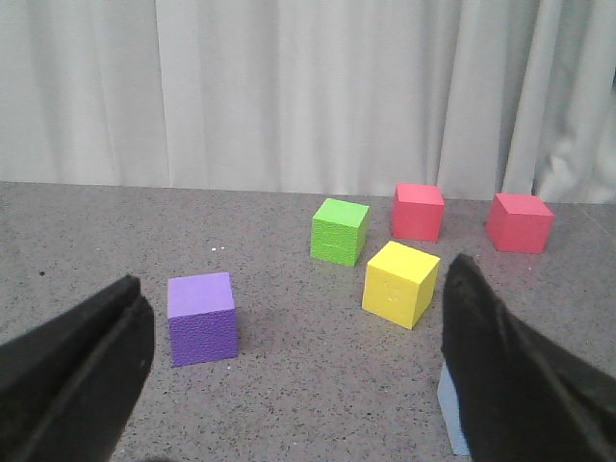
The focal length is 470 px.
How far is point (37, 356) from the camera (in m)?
0.07
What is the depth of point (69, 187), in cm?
77.7
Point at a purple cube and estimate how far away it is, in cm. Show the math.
Pixel: (202, 307)
Opposite edges: (197, 275), (206, 361)
Span in the image = √((206 − 197)² + (361 − 275)²) = 86 px
Real span ≈ 8.3 cm
Depth = focal length × real span ÷ span in the image = 470 × 8.3 ÷ 86 = 45.4 cm
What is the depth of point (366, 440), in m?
0.39
